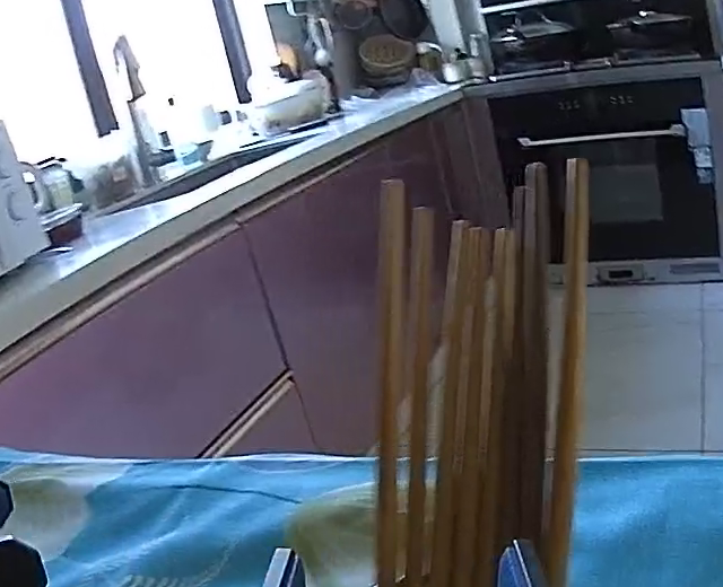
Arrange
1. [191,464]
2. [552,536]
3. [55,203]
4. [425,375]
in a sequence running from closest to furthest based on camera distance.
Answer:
[552,536] → [425,375] → [191,464] → [55,203]

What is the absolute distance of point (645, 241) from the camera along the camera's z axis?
2.274 metres

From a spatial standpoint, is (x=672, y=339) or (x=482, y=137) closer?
(x=672, y=339)

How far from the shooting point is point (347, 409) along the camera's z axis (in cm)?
152.4

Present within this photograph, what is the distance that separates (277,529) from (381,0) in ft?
8.906

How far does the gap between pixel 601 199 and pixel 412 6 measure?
1.168 metres

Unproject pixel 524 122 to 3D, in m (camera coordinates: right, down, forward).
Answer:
(0.549, -0.598, 2.294)

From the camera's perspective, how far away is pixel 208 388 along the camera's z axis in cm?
112.0

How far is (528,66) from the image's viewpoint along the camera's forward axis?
233.1cm

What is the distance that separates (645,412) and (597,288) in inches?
33.23

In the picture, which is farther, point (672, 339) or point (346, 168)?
point (672, 339)

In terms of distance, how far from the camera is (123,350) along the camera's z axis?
0.955m

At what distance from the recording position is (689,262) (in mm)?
2225

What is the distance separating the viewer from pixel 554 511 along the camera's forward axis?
17.1cm

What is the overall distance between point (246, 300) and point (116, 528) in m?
0.833

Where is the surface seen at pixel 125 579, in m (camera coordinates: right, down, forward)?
(-0.139, 0.161, 0.361)

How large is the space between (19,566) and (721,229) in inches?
94.48

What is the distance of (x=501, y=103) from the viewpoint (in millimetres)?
2301

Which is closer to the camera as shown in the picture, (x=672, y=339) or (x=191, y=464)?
(x=191, y=464)

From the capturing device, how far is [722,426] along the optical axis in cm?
149.6

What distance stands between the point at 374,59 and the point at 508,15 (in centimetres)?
56.8

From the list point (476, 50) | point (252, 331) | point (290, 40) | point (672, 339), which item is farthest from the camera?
point (476, 50)

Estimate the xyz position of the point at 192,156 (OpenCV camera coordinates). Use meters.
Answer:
(-0.450, -0.375, 1.802)
